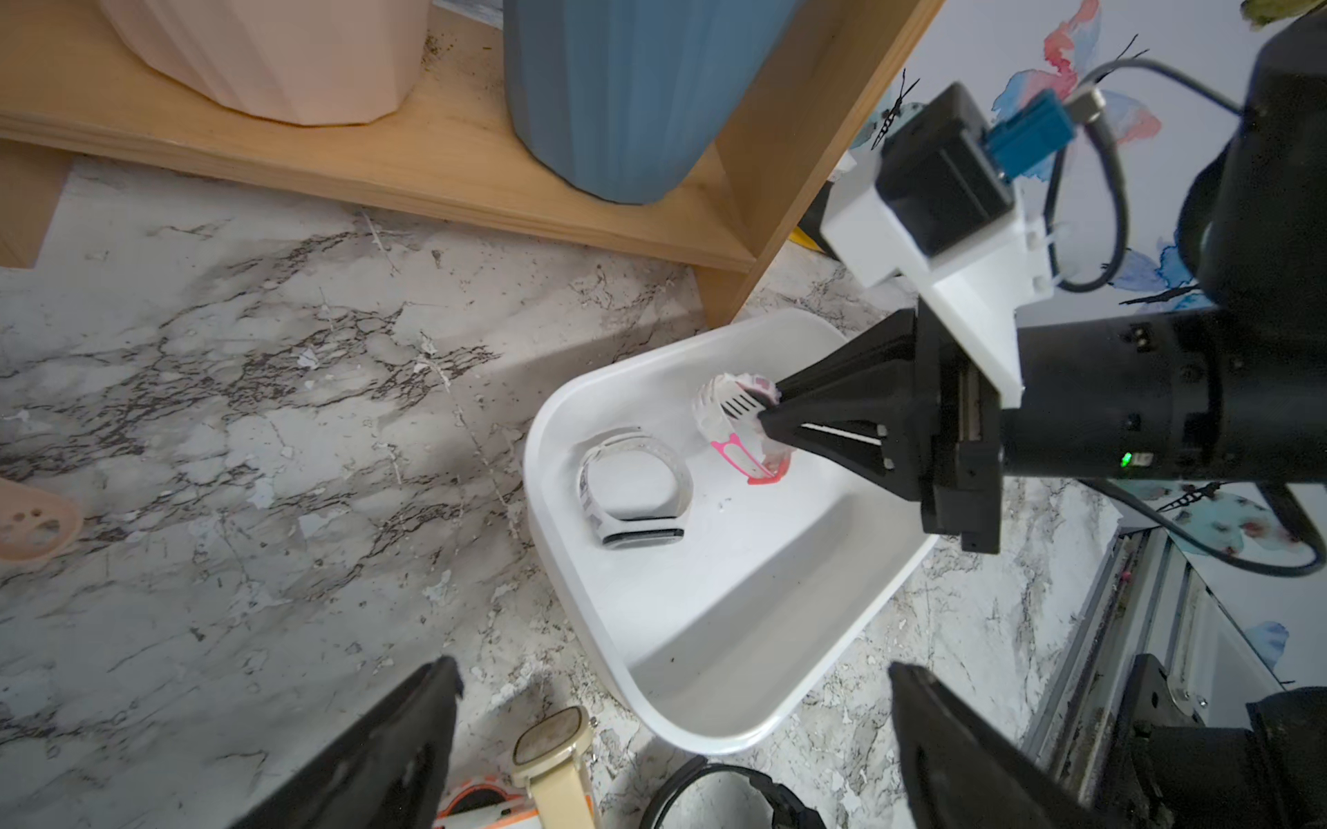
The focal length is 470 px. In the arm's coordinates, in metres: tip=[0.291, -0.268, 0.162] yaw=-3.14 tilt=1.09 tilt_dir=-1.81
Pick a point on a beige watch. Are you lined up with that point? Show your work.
Beige watch: pixel (550, 769)
Going straight down, the gripper lands at: (532, 716)
Error right in the image ≈ 0.003 m
Error up in the image ≈ -0.018 m
Image right, in the arm's axes = (cos(yaw), sin(yaw)) = (cos(-3.14), sin(-3.14)) = (-1.000, -0.002)
Image up, in the arm's axes = (-sin(yaw), cos(yaw)) = (0.002, -1.000)
Move = error right × image right + error up × image up = 0.003 × (-1.000, -0.002) + (-0.018) × (0.002, -1.000) = (-0.003, 0.018) m
New position = tip + move = (0.291, -0.268) + (-0.003, 0.018) = (0.288, -0.250) m
Distance to move = √((-0.003)² + 0.018²) = 0.018 m
Lined up (within 0.02 m)? 0.018 < 0.02, so yes
